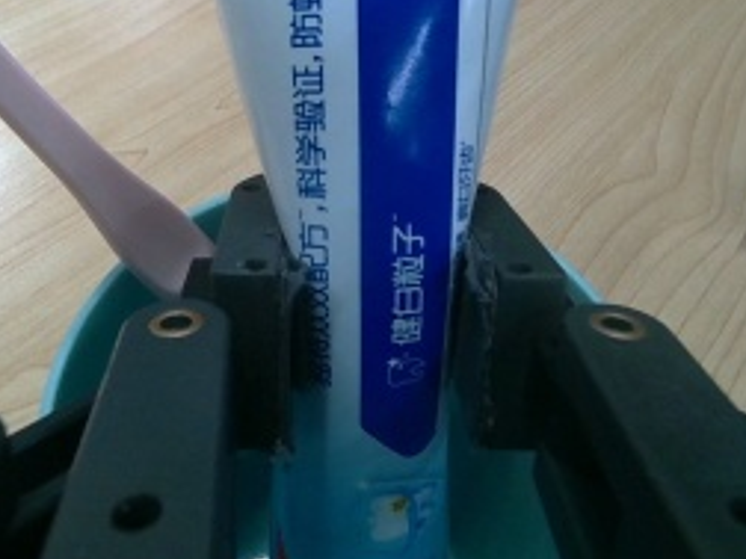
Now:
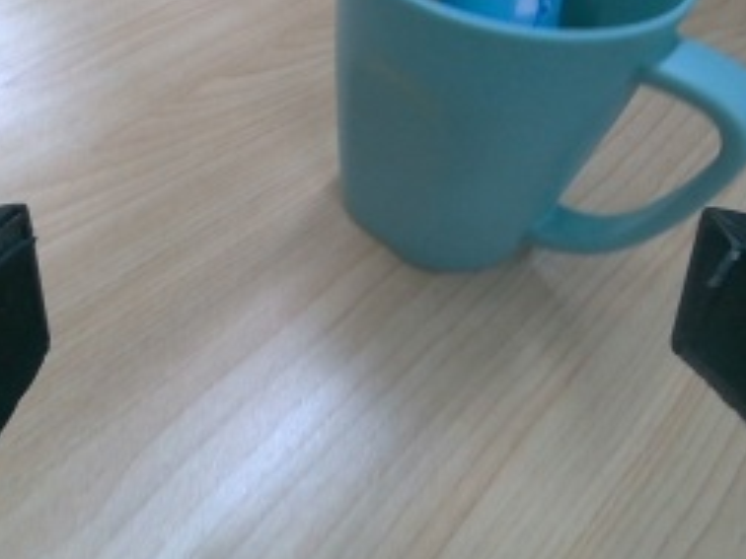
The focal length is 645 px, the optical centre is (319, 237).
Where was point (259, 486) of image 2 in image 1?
out of view
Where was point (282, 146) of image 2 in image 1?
hidden
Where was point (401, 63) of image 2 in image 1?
out of view
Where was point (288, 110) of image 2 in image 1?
hidden
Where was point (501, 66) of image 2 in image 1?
out of view
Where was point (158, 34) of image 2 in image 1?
out of view
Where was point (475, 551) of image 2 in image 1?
out of view
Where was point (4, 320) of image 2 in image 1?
on the gripper
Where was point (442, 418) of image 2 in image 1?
out of view
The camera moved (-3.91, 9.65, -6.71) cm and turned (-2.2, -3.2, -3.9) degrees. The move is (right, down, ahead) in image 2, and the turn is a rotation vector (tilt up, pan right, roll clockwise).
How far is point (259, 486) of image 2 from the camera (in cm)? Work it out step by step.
Match in image 1: out of view, so can't triangulate
Depth ≈ 17.5 cm
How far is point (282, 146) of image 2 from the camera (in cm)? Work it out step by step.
Match in image 1: hidden, so can't triangulate
Depth ≈ 24.9 cm
